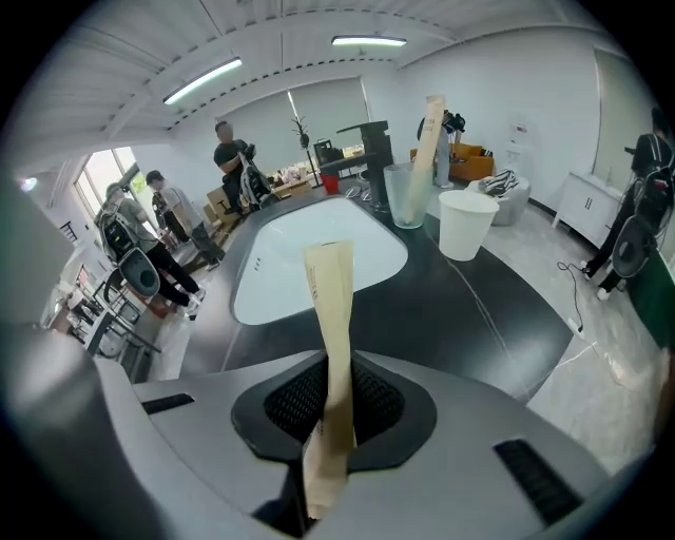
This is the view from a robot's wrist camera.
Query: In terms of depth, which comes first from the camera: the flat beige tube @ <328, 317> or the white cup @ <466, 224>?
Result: The flat beige tube
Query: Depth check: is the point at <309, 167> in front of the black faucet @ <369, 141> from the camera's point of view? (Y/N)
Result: N
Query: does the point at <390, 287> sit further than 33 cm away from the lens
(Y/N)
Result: N
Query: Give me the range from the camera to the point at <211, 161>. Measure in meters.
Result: 2.694 m
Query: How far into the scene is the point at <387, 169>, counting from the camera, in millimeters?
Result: 245 mm
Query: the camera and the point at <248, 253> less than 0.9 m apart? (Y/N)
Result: Y
